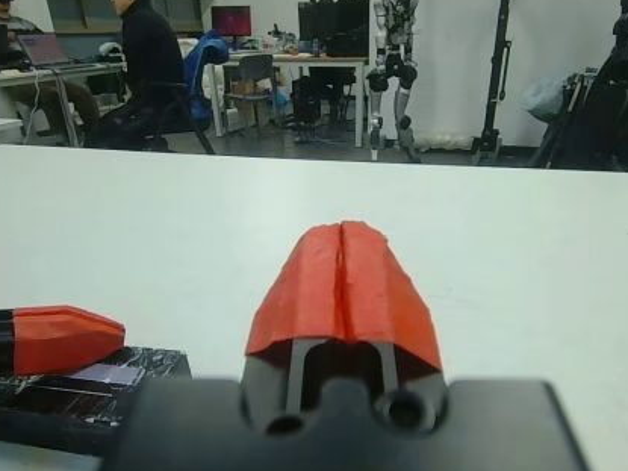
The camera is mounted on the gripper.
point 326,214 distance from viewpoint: 50.6cm
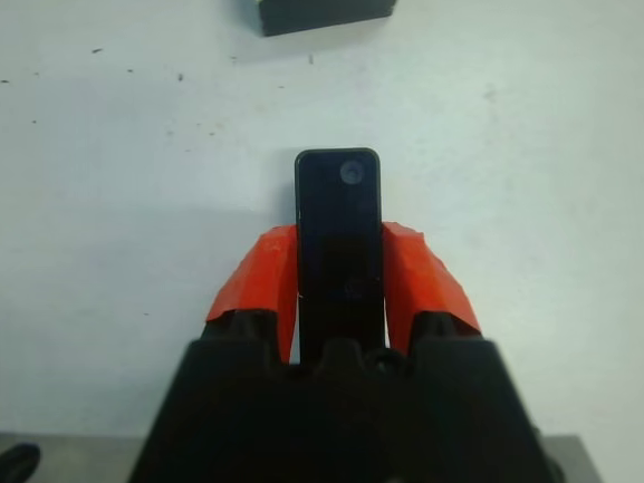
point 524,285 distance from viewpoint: 12.9cm
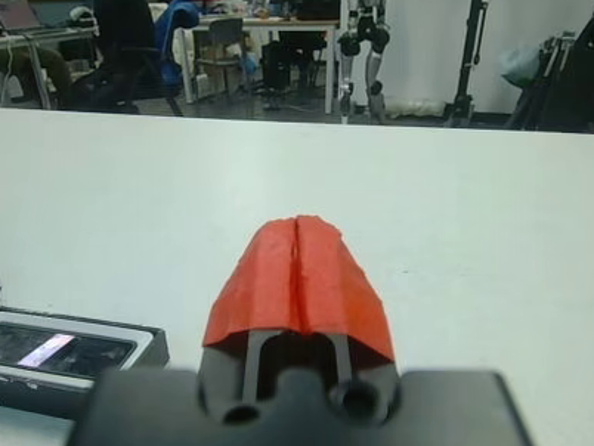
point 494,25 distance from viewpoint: 271.5cm
